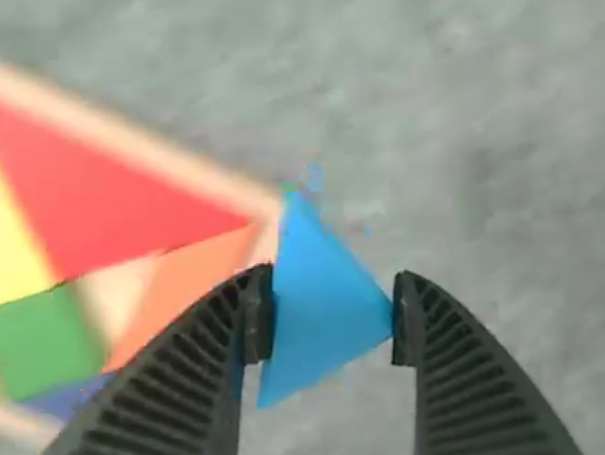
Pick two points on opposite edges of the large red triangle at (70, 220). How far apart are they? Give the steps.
Physical span ≈ 4.4 cm
Edge pixels: (51, 261), (105, 151)
Span in the image = √((105 - 51)² + (261 - 151)²) = 123 px
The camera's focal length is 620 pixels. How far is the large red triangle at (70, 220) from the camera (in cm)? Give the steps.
Depth = focal length × physical span / span in the image = 620 × 4.4 / 123 = 22.2 cm
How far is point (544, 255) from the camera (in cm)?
24.0
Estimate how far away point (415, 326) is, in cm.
11.5
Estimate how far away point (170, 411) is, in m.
0.088
